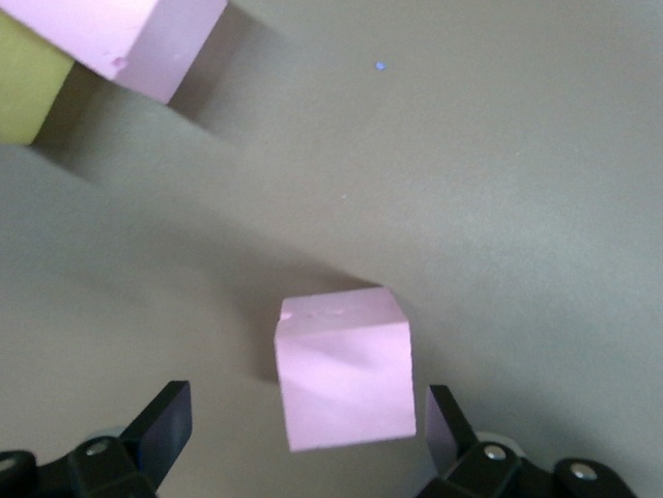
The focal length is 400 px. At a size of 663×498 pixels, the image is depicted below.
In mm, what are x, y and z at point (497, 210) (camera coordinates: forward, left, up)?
(235, -96, 25)

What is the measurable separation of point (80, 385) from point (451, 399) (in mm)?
227

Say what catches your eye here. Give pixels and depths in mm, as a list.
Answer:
- pink block [347, 379]: 187 mm

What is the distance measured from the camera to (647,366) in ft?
0.842

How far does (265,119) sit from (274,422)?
18.5 centimetres

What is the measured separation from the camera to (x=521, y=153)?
0.230 m

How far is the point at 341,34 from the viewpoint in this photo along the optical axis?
215 millimetres

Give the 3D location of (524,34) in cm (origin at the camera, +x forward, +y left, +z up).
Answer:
(21.8, -10.4, 12.0)

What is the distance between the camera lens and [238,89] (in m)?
0.218

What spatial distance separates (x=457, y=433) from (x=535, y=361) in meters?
0.165

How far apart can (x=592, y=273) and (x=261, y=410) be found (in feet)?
0.728

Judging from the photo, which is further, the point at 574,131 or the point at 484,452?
the point at 574,131

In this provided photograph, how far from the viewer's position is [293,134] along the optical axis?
8.79 inches

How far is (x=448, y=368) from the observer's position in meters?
0.252

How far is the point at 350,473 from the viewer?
0.264 m

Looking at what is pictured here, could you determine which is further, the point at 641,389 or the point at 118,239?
the point at 641,389

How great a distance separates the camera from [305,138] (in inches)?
8.82

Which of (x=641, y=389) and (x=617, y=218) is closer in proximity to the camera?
(x=617, y=218)
